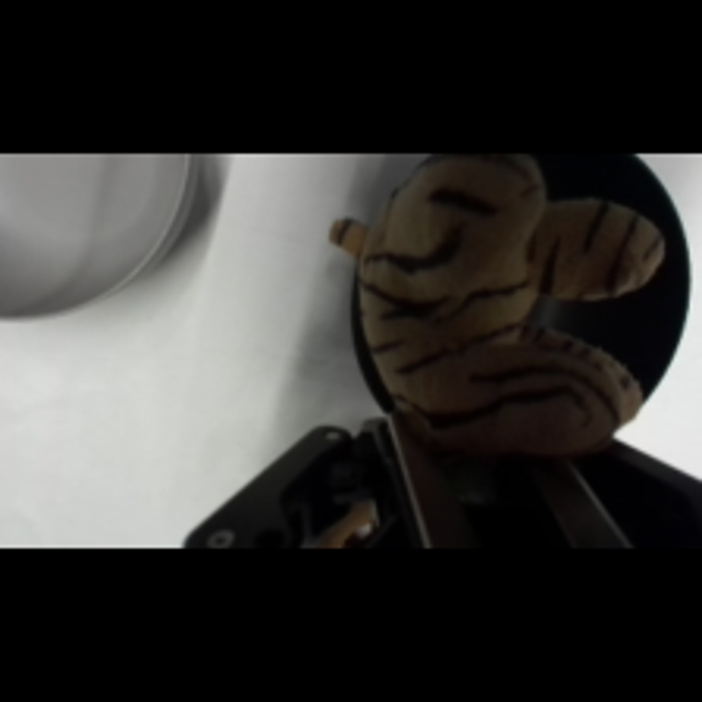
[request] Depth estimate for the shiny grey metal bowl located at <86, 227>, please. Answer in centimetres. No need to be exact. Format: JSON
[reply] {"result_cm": 23}
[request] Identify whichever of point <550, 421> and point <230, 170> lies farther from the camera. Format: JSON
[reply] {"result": "point <230, 170>"}
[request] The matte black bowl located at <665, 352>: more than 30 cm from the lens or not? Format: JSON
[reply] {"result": false}
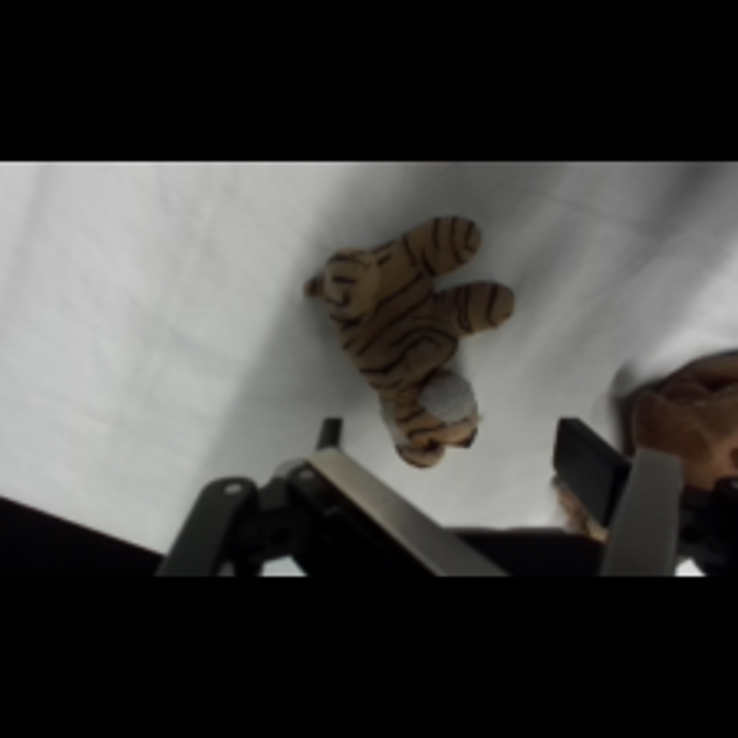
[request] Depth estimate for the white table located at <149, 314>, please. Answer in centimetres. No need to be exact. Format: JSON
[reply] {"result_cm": 25}
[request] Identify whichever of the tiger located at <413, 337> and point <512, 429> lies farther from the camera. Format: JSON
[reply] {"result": "point <512, 429>"}
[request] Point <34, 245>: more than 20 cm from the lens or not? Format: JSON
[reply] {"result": true}
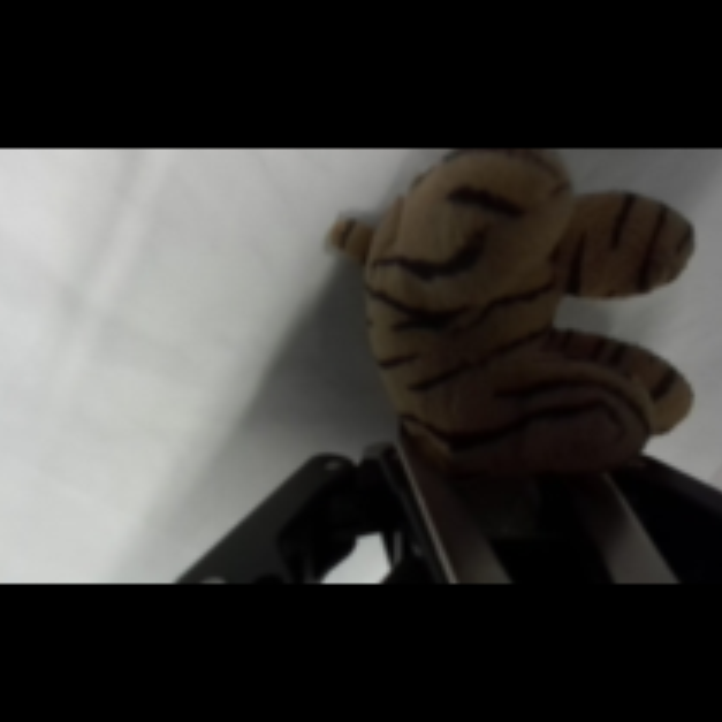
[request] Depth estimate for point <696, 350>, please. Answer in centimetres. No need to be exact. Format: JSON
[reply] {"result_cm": 17}
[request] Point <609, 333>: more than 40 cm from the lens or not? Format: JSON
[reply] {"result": false}
